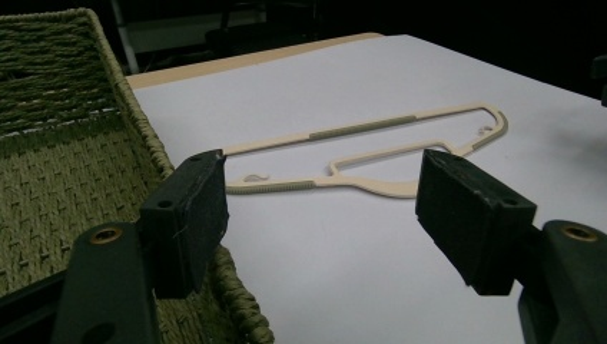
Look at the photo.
Question: What's the camera's distance to the point at (x=46, y=231), in mm? A rough figure will do. Format: JSON
Answer: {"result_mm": 241}

Question: Is the point at (x=23, y=263) further back in the scene than the point at (x=178, y=30)? Format: JSON
Answer: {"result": false}

Question: between the point at (x=158, y=240) and the point at (x=98, y=123) which is further from camera
Format: JSON
Answer: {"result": "point at (x=98, y=123)"}

Question: Between the point at (x=235, y=111) and the point at (x=554, y=92), how much farther out is the latter, in mm? A rough figure will do. Format: JSON
Answer: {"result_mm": 108}

Question: What is the direct line distance between the point at (x=46, y=231) and the point at (x=23, y=263), in mm? A rough figure will do. Format: JSON
Answer: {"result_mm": 28}

